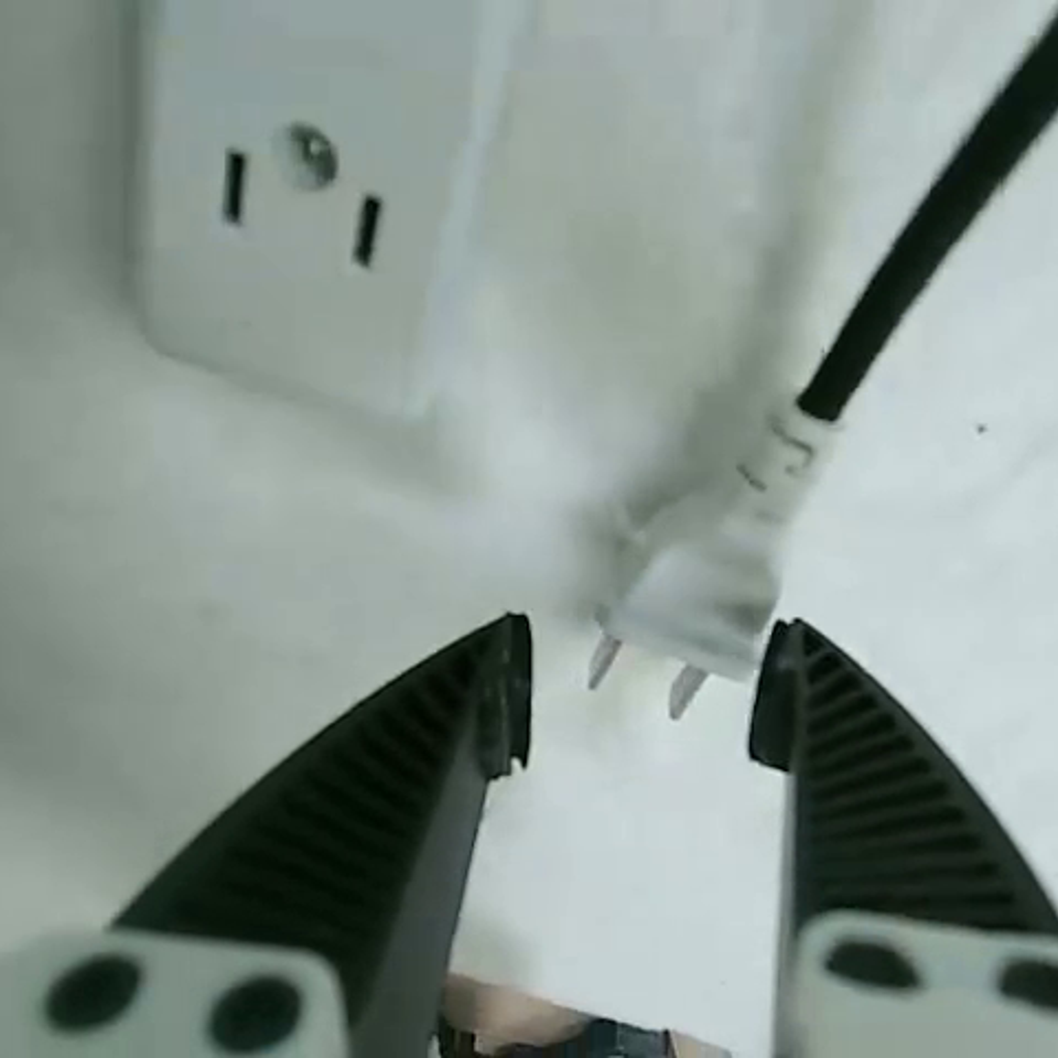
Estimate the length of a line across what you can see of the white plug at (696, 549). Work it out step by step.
Actual size ≈ 1.8 cm
Endpoints: (642, 531), (782, 578)
Apparent size = √((782 - 642)² + (578 - 531)²) = 148 px
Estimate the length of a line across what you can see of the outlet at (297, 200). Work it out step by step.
Actual size ≈ 3.0 cm
Endpoints: (140, 195), (477, 206)
Apparent size = √((477 - 140)² + (206 - 195)²) = 337 px
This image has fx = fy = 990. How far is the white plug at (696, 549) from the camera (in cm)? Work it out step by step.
Depth = focal length × actual size / apparent size = 990 × 1.8 / 148 = 12.0 cm
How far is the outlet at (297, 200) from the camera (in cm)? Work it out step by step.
Depth = focal length × actual size / apparent size = 990 × 3.0 / 337 = 8.8 cm
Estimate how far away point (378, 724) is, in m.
0.106
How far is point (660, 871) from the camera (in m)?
0.179
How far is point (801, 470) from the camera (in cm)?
11.3
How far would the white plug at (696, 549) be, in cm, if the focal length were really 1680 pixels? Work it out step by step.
Depth = focal length × actual size / apparent size = 1680 × 1.8 / 148 = 20.4 cm
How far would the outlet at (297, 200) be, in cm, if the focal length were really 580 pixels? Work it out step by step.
Depth = focal length × actual size / apparent size = 580 × 3.0 / 337 = 5.2 cm
